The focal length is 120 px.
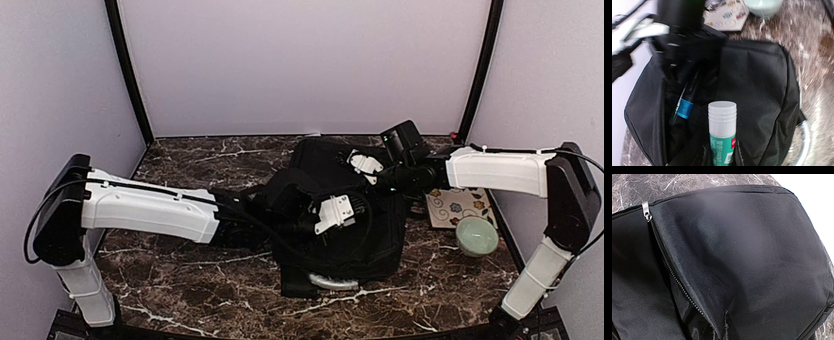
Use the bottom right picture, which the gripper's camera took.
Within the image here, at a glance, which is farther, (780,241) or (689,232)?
(780,241)

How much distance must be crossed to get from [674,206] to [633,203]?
0.740 feet

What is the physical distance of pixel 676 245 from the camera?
0.324ft

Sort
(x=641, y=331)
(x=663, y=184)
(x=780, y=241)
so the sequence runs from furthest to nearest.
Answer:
(x=663, y=184) → (x=780, y=241) → (x=641, y=331)

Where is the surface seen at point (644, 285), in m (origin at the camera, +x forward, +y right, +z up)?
(0.124, -0.094, -0.035)

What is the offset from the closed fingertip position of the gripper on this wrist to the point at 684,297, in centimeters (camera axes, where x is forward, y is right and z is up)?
(3.8, -4.2, 0.4)

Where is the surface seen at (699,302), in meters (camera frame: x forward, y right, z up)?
(0.076, -0.014, -0.031)

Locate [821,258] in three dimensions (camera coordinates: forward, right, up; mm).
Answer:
(163, 185, -3)

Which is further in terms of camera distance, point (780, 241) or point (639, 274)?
point (780, 241)

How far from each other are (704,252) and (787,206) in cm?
17.3

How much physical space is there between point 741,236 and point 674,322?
0.135 m

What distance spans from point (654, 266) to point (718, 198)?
0.410ft

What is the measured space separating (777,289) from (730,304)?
0.064 metres

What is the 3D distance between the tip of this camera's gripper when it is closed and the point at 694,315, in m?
0.051

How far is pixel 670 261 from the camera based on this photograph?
0.094 metres

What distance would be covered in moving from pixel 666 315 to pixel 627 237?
0.361ft

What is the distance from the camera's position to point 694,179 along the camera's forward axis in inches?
11.26

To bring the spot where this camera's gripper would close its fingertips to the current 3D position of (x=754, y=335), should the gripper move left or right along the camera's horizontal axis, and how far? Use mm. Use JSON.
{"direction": "right", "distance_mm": 42}

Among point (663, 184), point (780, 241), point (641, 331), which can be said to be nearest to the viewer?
point (641, 331)

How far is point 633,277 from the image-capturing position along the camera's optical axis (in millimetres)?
121

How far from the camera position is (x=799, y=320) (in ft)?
0.433

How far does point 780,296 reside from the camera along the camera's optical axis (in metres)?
0.136

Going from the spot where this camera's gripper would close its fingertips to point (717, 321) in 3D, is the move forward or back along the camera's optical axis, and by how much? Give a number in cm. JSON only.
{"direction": "back", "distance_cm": 2.1}

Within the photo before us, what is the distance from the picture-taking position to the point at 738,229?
0.150 m

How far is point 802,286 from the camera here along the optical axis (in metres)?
0.143

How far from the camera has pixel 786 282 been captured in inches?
5.58

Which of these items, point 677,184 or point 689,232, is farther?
point 677,184
